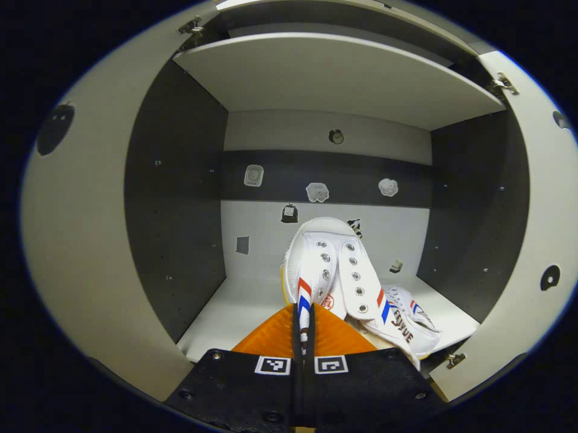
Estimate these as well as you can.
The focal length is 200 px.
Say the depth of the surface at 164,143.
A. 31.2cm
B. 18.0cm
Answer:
B
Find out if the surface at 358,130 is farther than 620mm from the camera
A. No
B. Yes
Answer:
A
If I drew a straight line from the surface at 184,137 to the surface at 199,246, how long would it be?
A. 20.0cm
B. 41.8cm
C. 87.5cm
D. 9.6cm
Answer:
A
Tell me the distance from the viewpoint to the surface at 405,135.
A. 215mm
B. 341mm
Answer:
B
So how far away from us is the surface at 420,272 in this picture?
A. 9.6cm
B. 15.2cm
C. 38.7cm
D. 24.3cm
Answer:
C
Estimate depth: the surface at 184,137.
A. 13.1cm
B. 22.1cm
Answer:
B
